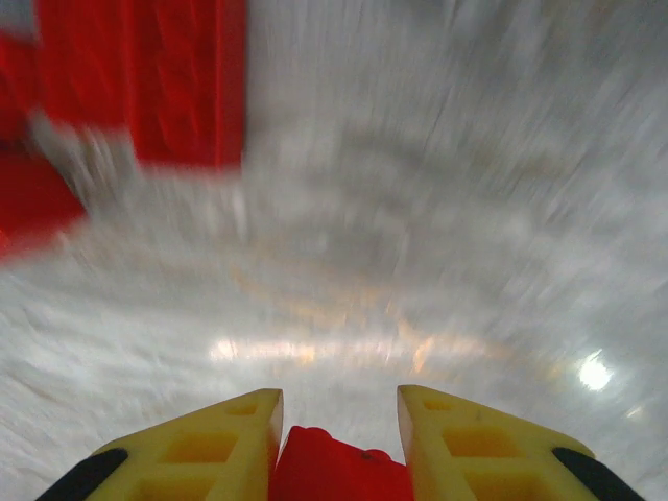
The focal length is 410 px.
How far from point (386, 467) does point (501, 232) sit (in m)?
0.09

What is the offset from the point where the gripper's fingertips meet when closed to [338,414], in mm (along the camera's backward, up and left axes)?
(-86, -37, 0)

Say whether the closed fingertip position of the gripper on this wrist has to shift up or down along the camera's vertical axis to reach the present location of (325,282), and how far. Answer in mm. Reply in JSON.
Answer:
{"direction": "up", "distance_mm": 23}

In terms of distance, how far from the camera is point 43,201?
156mm

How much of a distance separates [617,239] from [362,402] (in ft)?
0.38

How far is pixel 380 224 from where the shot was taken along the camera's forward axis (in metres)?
0.15

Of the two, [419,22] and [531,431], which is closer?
[531,431]

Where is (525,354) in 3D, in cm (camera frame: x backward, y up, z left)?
(-15.8, -4.0, -7.4)

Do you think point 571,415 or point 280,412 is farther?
point 571,415

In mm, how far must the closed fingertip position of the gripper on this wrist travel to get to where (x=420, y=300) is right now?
75

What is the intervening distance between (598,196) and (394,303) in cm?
8.1

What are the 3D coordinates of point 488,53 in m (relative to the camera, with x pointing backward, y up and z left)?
(-0.132, 0.064, -0.050)

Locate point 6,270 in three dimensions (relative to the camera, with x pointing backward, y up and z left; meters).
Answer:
(-0.188, -0.009, 0.153)

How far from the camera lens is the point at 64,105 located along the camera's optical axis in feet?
0.45

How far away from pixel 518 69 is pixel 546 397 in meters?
0.12

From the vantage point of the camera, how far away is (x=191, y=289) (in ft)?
0.57

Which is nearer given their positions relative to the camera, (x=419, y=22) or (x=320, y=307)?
(x=419, y=22)

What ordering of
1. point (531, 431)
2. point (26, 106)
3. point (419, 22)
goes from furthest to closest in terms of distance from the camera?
point (26, 106), point (419, 22), point (531, 431)

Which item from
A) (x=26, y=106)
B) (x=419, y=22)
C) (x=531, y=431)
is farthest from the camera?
(x=26, y=106)

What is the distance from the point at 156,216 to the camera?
168 mm

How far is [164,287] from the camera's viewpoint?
176mm

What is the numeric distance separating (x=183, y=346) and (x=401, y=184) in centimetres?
12.0

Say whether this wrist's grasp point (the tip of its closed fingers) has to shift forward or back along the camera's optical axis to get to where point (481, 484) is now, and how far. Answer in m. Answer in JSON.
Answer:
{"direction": "back", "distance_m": 0.035}

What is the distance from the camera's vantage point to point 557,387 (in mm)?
160

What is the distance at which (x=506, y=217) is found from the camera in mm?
145

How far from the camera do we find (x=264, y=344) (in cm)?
17.6
